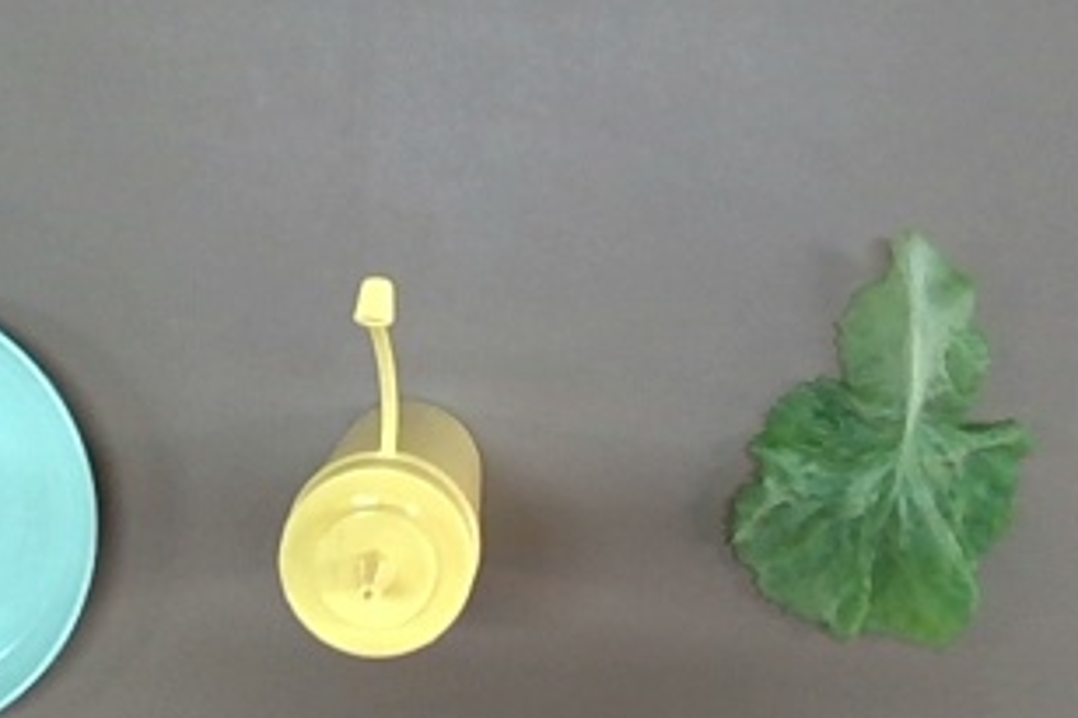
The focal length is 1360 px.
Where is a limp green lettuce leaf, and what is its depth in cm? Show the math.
Position in the image: (876, 460)
Endpoints: (824, 629), (958, 272)
Apparent size = √((958 − 824)² + (629 − 272)²) = 381 px
True size ≈ 16.2 cm
Depth = focal length × true size ÷ apparent size = 1360 × 16.2 ÷ 381 = 57.8 cm
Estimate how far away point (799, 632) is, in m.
0.587
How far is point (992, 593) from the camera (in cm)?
58.4
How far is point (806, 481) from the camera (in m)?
0.568
